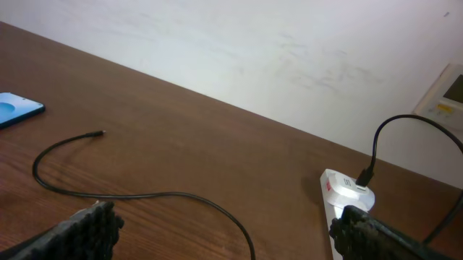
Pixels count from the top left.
how far do I still have to push forward to be even with the phone near (19, 108)
A: 5 in
B: 7 in
C: 11 in
C
how far left or right do the fingers have to go to be in line with the phone near (19, 108)
A: left by 13 in
B: right by 13 in
A
